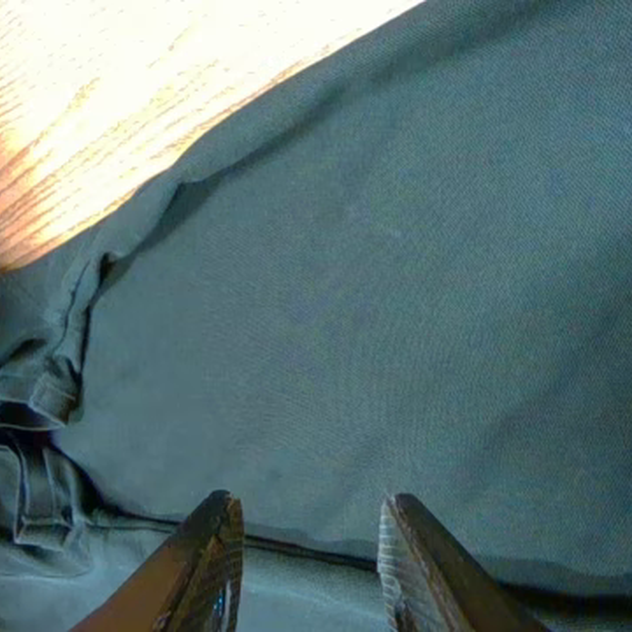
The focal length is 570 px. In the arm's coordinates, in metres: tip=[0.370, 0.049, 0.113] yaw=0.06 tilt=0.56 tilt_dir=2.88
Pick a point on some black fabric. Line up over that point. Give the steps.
Black fabric: pixel (483, 287)
Going straight down, the gripper lands at: (492, 338)
Error right in the picture ~ -0.004 m
Error up in the picture ~ 0.017 m
Picture right, in the arm's axes = (cos(yaw), sin(yaw)) = (cos(0.06), sin(0.06)) = (0.998, 0.060)
Picture up, in the arm's axes = (-sin(yaw), cos(yaw)) = (-0.060, 0.998)
Move = error right * picture right + error up * picture up = -0.004 * (0.998, 0.060) + 0.017 * (-0.060, 0.998) = (-0.005, 0.017) m
Target = tip + move = (0.370, 0.049) + (-0.005, 0.017) = (0.365, 0.066) m
Length of the move = sqrt((-0.005)**2 + 0.017**2) = 0.018 m
Lined up already (within 0.02 m)? 0.018 < 0.02, so yes
